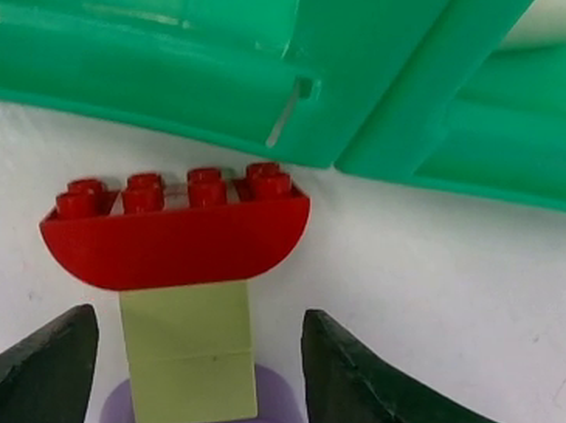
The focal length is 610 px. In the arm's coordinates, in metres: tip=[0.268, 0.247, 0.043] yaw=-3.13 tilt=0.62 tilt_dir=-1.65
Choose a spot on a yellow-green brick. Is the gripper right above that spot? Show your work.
Yellow-green brick: pixel (188, 360)
Where the gripper would land: (196, 319)
Gap right in the image ≈ -0.002 m
Gap up in the image ≈ -0.011 m
Image right, in the arm's axes = (cos(yaw), sin(yaw)) = (cos(-3.13), sin(-3.13)) = (-1.000, -0.012)
Image up, in the arm's axes = (-sin(yaw), cos(yaw)) = (0.012, -1.000)
Move = gap right × image right + gap up × image up = -0.002 × (-1.000, -0.012) + (-0.011) × (0.012, -1.000) = (0.002, 0.011) m
Goal = tip + move = (0.268, 0.247) + (0.002, 0.011) = (0.270, 0.258) m
Distance to move = √(0.002² + 0.011²) = 0.011 m
Lined up (within 0.02 m)? 0.011 < 0.02, so yes
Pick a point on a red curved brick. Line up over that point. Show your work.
Red curved brick: pixel (176, 225)
Where the gripper would land: (196, 319)
Gap right in the image ≈ -0.005 m
Gap up in the image ≈ 0.024 m
Image right, in the arm's axes = (cos(yaw), sin(yaw)) = (cos(-3.13), sin(-3.13)) = (-1.000, -0.012)
Image up, in the arm's axes = (-sin(yaw), cos(yaw)) = (0.012, -1.000)
Move = gap right × image right + gap up × image up = -0.005 × (-1.000, -0.012) + 0.024 × (0.012, -1.000) = (0.005, -0.024) m
Goal = tip + move = (0.268, 0.247) + (0.005, -0.024) = (0.273, 0.223) m
Distance to move = √(0.005² + (-0.024)²) = 0.025 m
Already lined up (within 0.02 m)? 0.025 ≥ 0.02, so no
